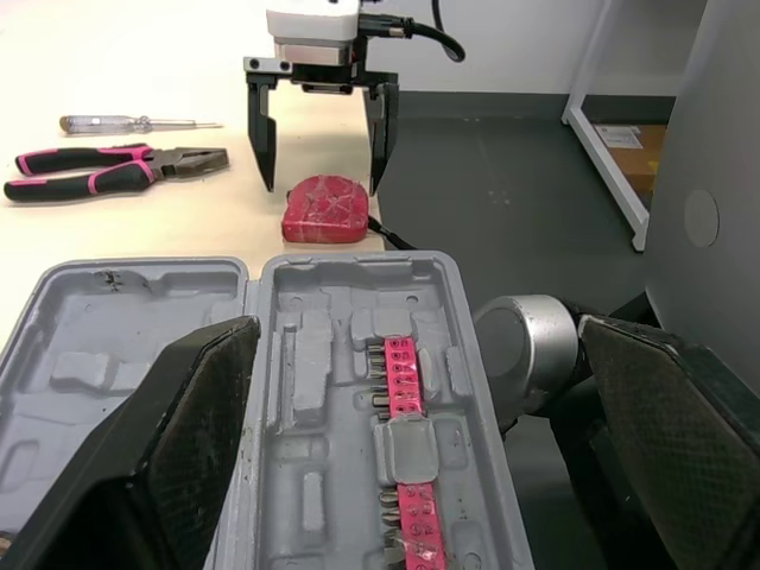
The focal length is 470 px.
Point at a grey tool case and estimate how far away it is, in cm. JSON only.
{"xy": [317, 457], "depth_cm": 22.7}
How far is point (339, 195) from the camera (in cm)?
33.2
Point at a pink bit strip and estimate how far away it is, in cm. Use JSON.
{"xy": [418, 510], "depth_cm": 20.1}
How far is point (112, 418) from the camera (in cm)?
6.2
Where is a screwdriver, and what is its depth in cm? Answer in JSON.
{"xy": [73, 124], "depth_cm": 39.2}
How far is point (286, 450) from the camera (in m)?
0.228
